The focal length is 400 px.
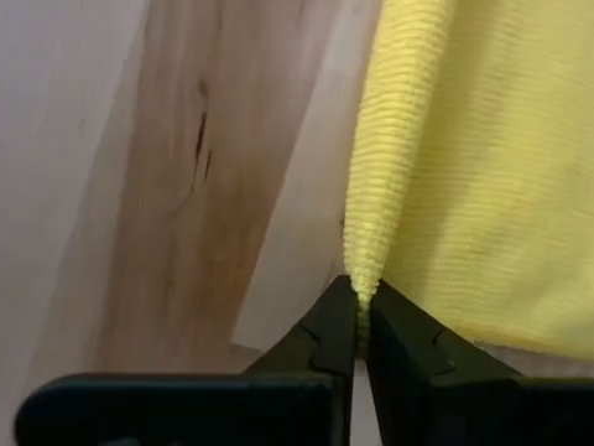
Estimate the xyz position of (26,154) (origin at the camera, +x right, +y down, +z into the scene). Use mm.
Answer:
(-62, -16, 97)

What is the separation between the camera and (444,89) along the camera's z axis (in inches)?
4.08

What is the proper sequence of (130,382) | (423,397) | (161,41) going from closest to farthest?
1. (130,382)
2. (423,397)
3. (161,41)

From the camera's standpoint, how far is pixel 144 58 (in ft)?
0.324

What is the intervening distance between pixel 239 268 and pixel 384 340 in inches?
1.80

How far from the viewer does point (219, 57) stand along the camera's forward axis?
0.331ft

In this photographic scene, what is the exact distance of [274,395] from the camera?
0.034 metres

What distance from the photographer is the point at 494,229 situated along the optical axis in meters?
0.107

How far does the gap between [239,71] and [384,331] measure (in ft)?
0.234

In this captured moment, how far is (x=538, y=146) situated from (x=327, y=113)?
6.0cm

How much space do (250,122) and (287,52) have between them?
20 mm

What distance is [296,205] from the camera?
10.7 cm

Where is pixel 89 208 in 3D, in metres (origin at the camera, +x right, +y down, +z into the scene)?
(-0.050, -0.003, 0.100)

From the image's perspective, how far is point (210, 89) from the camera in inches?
3.99

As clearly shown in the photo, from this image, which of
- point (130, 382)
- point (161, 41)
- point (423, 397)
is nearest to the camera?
point (130, 382)

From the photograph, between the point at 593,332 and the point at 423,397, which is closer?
the point at 423,397

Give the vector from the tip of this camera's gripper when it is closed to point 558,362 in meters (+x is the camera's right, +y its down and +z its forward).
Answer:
(0.063, 0.024, 0.010)

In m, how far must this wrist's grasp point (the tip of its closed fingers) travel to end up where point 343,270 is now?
0.009

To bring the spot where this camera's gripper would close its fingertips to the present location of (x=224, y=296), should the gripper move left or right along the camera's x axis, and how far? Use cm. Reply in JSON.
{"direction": "left", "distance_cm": 3.7}

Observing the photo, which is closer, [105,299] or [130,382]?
[130,382]

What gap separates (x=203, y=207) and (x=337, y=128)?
0.040 meters

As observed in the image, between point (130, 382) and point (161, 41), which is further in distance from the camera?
point (161, 41)

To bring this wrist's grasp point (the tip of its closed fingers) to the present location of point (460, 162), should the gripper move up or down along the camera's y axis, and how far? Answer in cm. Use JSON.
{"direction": "up", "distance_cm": 3.7}

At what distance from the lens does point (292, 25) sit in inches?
4.02

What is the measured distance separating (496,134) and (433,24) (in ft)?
0.113

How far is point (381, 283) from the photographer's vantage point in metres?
0.096

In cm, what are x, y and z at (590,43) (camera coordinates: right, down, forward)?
(8.3, -5.1, 10.7)
